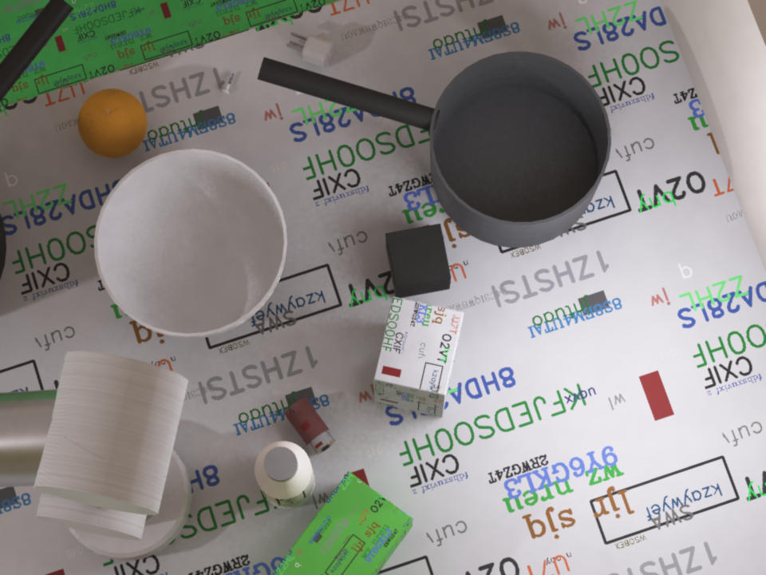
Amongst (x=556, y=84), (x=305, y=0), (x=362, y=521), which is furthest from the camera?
(x=305, y=0)

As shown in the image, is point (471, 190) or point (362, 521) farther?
point (471, 190)

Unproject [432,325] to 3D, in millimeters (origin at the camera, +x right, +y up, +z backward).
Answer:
(44, -34, -1824)

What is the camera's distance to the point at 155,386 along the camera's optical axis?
1.451 metres

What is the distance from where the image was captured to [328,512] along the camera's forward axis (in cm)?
184.2

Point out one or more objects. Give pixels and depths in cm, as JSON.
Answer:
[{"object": "box", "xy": [417, 356], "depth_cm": 181.8}, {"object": "pot", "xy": [495, 141], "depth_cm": 198.8}]

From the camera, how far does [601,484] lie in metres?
1.915

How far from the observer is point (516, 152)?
1.985 m

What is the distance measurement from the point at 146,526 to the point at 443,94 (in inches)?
19.22

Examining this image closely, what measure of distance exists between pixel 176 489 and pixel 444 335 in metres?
0.293

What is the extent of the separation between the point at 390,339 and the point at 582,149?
309 millimetres

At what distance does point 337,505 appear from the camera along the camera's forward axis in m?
1.843

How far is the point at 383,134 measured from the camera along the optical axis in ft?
6.542

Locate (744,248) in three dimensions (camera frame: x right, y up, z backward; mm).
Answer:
(351, 38, -1966)

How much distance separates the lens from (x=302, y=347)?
194.7cm

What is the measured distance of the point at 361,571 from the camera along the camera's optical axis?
1830 millimetres

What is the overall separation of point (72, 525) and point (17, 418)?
0.954 ft

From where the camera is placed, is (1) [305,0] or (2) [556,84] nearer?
(2) [556,84]
